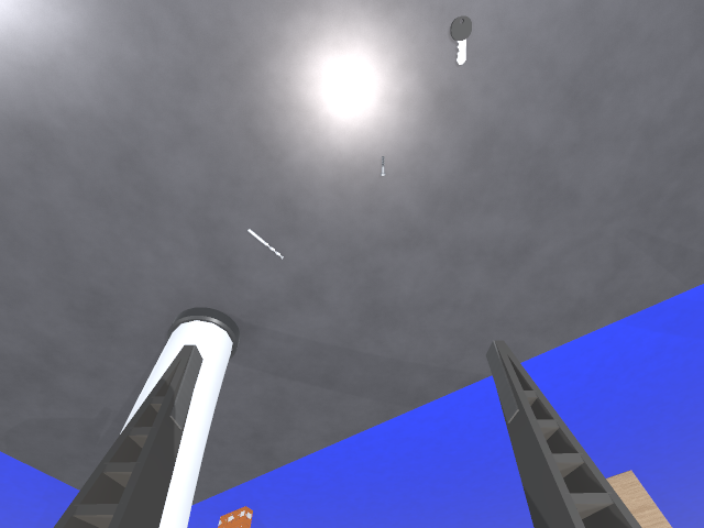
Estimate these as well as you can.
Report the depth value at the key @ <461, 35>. 0.332 meters
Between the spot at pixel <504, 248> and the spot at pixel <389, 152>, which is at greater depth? the spot at pixel <504, 248>
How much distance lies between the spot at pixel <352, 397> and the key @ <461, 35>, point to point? 0.499 meters
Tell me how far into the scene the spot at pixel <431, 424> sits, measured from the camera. 2.076 meters
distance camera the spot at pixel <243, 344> 0.512 meters
